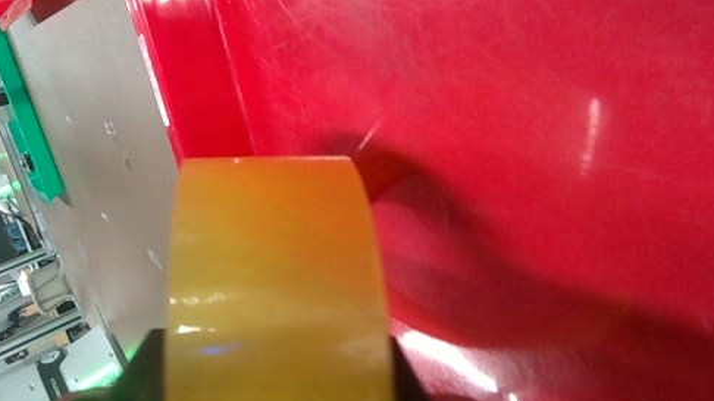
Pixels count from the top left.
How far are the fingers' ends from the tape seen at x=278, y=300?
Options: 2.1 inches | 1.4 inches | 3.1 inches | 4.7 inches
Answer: 2.1 inches
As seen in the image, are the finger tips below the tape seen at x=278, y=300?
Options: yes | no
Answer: yes
